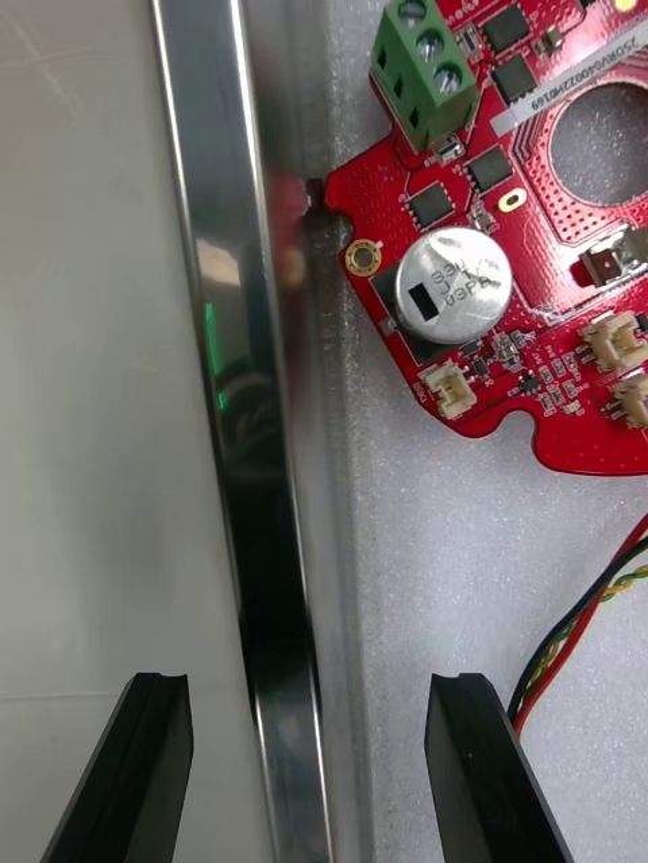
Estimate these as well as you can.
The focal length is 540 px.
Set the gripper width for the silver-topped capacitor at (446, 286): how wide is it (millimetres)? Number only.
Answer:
16
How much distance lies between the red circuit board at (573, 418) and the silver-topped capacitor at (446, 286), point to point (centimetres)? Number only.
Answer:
4
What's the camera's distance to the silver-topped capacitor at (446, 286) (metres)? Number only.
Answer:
0.07
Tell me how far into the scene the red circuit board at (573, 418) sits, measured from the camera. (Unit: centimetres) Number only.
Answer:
9
